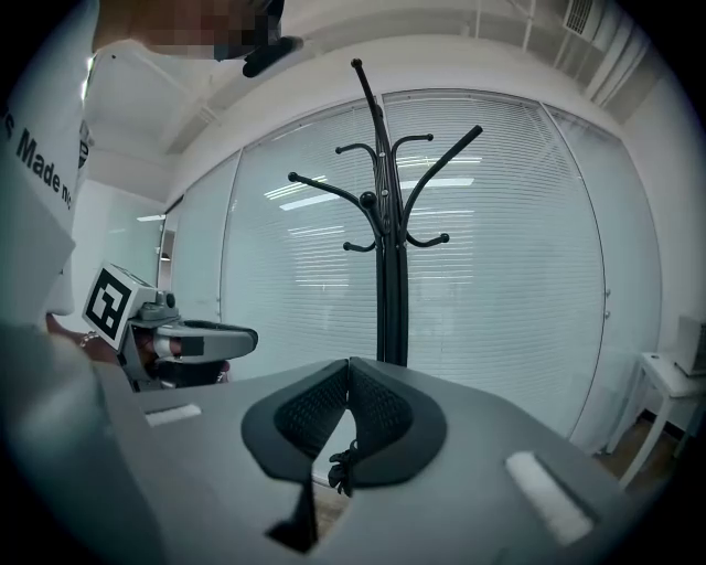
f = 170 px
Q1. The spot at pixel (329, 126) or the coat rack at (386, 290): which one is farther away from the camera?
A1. spot at pixel (329, 126)

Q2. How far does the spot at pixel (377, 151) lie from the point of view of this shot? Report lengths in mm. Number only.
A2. 334

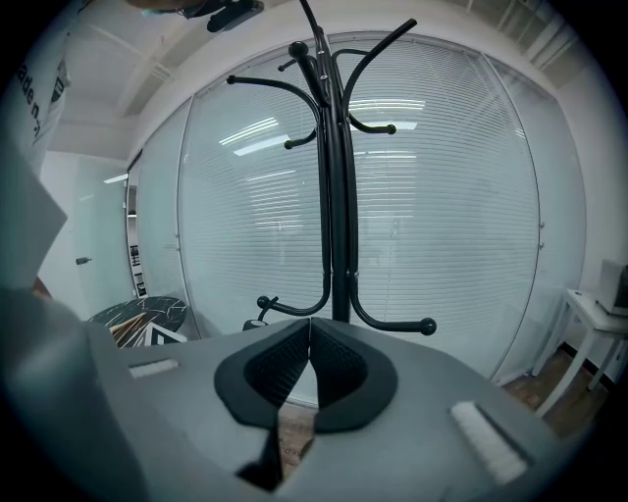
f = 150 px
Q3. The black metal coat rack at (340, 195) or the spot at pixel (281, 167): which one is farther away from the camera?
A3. spot at pixel (281, 167)

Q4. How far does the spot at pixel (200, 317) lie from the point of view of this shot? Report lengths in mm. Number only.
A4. 932

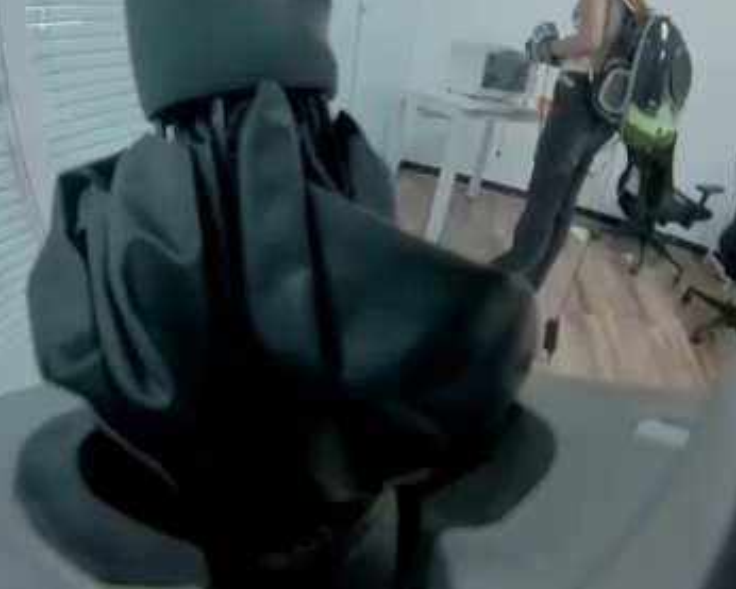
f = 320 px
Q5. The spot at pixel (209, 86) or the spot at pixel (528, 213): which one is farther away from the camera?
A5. spot at pixel (528, 213)

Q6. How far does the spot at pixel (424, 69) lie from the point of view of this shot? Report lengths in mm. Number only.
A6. 1814

